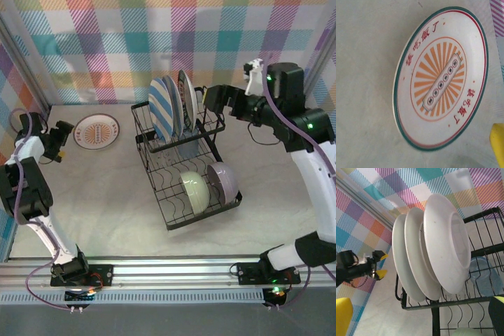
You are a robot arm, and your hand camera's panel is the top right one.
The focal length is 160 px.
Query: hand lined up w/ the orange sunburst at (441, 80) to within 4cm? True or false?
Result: false
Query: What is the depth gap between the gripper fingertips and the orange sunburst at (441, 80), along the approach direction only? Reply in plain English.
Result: The orange sunburst at (441, 80) lies ahead of the gripper tips, along the gripper axis, by 14.2cm.
